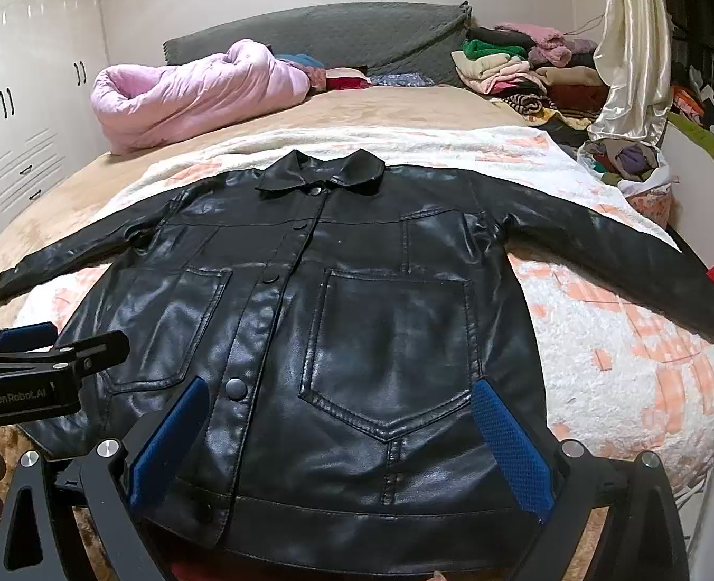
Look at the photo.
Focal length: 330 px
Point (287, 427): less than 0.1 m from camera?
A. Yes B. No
B
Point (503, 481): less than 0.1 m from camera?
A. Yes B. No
B
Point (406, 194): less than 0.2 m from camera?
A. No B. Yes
A
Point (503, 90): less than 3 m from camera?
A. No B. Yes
B
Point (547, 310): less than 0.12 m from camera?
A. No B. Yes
A
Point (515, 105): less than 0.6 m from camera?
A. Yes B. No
B
